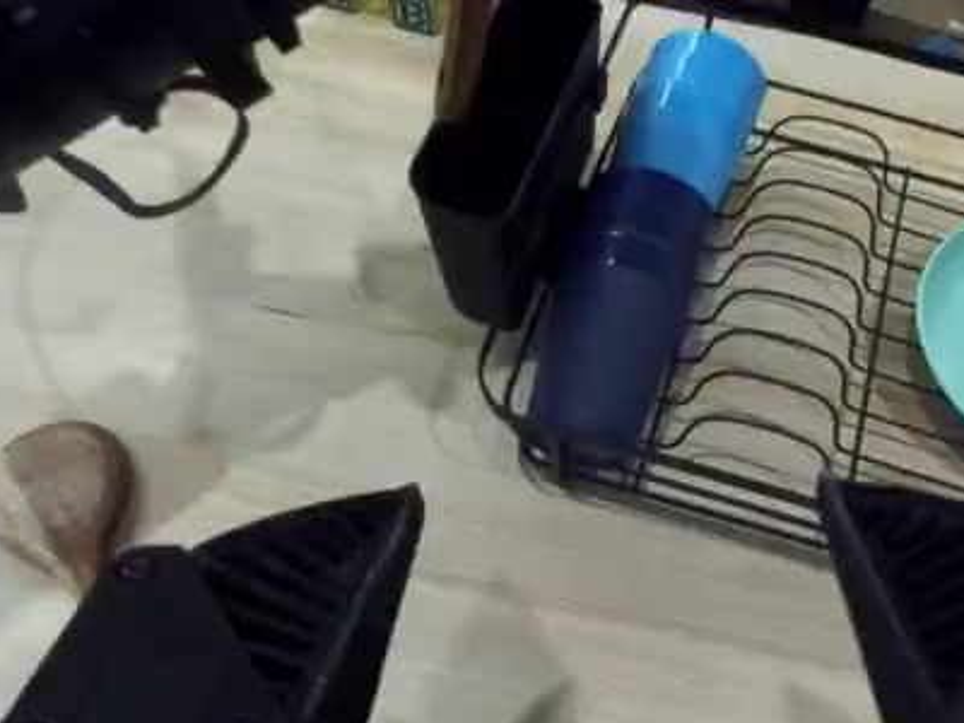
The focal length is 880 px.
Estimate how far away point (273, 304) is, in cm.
51.0
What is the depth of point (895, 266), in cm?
54.9
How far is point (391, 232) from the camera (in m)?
0.538
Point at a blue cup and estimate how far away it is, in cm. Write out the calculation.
Position in the image: (690, 112)
Edges: (634, 87), (748, 133)
Size in pixels = √((748 - 634)² + (133 - 87)²) = 123 px
True size ≈ 6.9 cm
Depth = focal length · true size / size in pixels = 880 · 6.9 / 123 = 49.4 cm
